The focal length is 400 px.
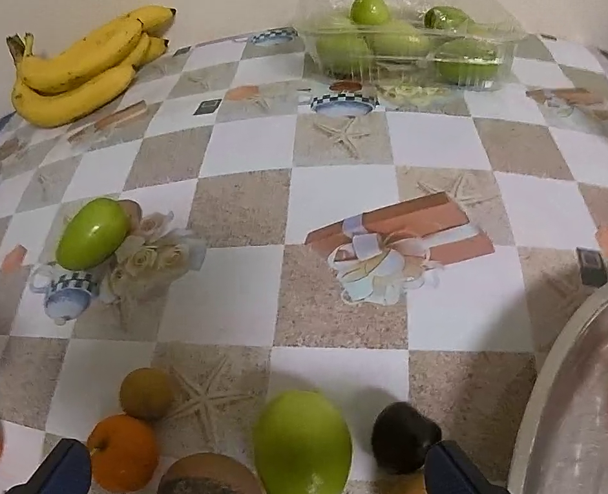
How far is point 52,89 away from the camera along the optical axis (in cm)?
36.4

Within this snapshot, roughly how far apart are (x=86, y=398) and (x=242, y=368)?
0.095 metres

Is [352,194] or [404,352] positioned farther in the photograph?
[352,194]

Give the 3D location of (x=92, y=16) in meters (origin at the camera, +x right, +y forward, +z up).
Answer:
(-0.248, 0.391, 0.311)

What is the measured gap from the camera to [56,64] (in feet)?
1.164

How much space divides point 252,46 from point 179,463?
402 mm

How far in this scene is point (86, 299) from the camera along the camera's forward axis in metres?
0.229

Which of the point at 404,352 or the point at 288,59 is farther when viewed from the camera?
the point at 288,59

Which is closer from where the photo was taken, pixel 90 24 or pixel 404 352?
pixel 404 352

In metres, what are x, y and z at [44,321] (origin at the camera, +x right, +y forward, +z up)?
(-0.176, 0.225, -0.044)

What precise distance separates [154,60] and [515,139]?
40.8 centimetres

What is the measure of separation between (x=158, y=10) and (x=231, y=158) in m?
0.265

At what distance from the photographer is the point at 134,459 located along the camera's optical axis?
5.55 inches

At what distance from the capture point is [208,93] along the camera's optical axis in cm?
34.5

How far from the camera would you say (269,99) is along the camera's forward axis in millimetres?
318

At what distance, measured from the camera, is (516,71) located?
0.314 m

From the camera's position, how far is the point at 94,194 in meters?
0.289
